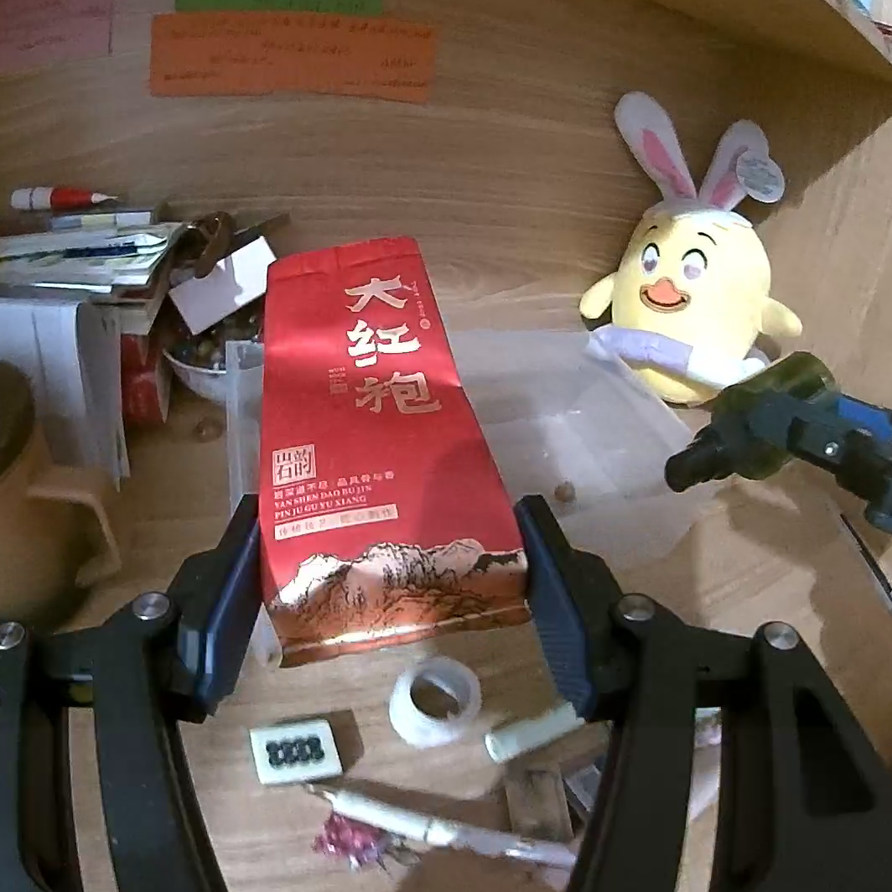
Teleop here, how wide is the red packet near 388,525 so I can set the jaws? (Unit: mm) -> 53 mm wide.
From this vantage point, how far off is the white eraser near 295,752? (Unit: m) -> Estimated at 0.164 m.
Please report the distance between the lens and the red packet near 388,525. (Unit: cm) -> The red packet near 388,525 sits about 10.3 cm away.
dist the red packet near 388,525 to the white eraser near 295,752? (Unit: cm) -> Straight line: 14.0 cm.
